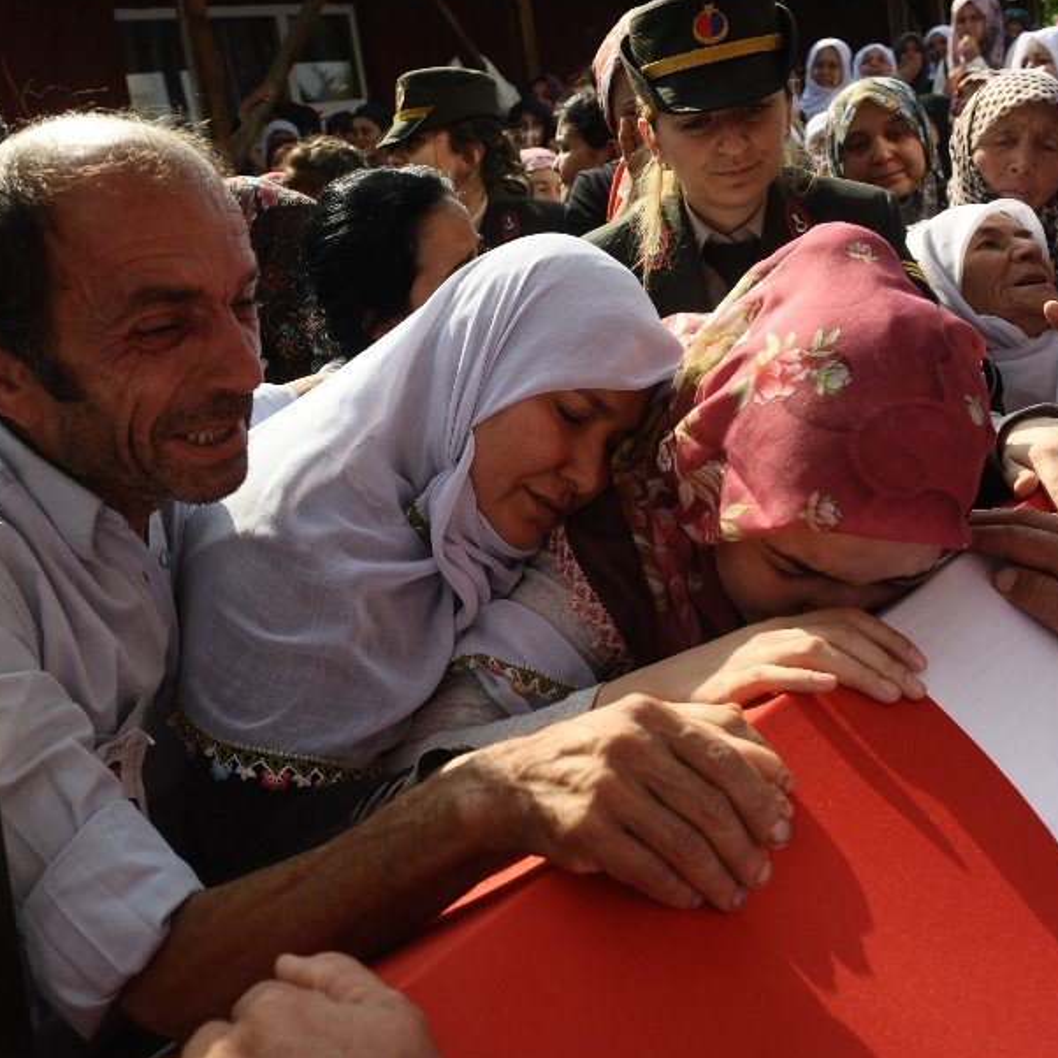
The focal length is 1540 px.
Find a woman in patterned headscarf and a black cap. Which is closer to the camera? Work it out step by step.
Woman in patterned headscarf: pixel (753, 507), depth ≈ 104.7 cm
Black cap: pixel (710, 48), depth ≈ 193.2 cm
Depths: 104.7 < 193.2
Closer: woman in patterned headscarf
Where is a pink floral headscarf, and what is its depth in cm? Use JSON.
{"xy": [805, 420], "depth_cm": 101.9}
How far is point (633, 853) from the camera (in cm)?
86.2
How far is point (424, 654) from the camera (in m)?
1.153
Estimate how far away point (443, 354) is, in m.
1.231
